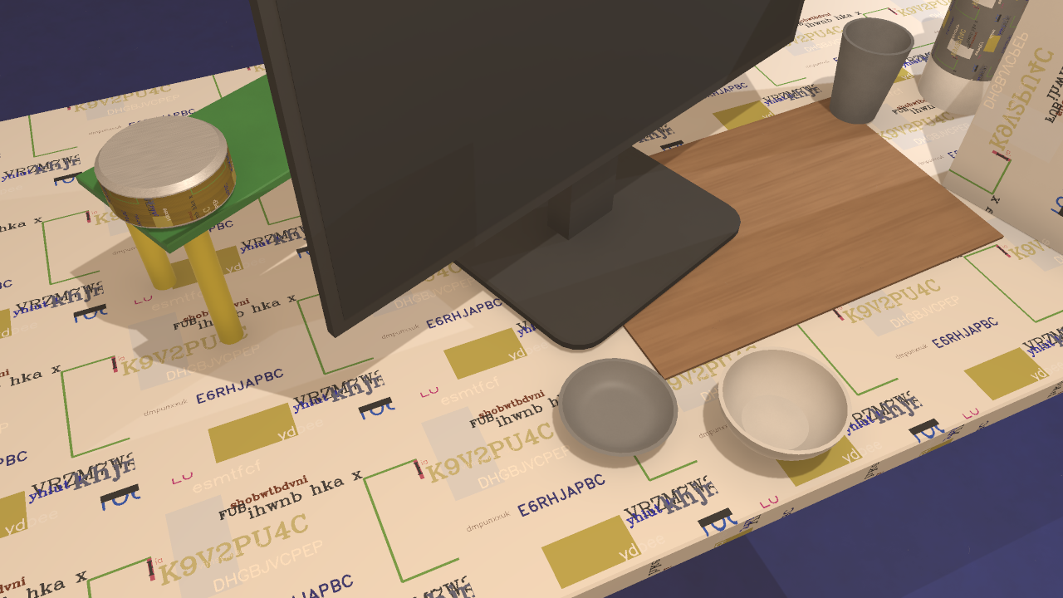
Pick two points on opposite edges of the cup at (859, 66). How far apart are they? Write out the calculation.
True size ≈ 5.7 cm
Edge pixels: (838, 56), (892, 83)
Size in pixels = √((892 - 838)² + (83 - 56)²) = 60 px
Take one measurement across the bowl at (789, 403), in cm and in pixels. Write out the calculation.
True size ≈ 8.9 cm
Edge pixels: (719, 403), (850, 403)
Size in pixels = 850 - 719 = 131 px
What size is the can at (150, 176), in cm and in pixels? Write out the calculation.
True size ≈ 8.1 cm
Edge pixels: (104, 192), (228, 151)
Size in pixels = √((228 - 104)² + (192 - 151)²) = 131 px
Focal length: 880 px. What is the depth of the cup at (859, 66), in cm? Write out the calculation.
Depth = focal length × true size / size in pixels = 880 × 5.7 / 60 = 83.6 cm
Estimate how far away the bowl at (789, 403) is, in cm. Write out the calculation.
Depth = focal length × true size / size in pixels = 880 × 8.9 / 131 = 59.8 cm
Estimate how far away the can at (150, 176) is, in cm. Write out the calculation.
Depth = focal length × true size / size in pixels = 880 × 8.1 / 131 = 54.4 cm
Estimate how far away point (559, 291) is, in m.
0.70
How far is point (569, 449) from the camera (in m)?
0.62
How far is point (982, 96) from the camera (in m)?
0.88
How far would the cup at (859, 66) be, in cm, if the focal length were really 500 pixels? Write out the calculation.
Depth = focal length × true size / size in pixels = 500 × 5.7 / 60 = 47.5 cm
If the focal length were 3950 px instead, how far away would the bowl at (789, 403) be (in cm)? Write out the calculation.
Depth = focal length × true size / size in pixels = 3950 × 8.9 / 131 = 268.4 cm
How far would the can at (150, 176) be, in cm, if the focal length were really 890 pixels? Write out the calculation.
Depth = focal length × true size / size in pixels = 890 × 8.1 / 131 = 55.0 cm
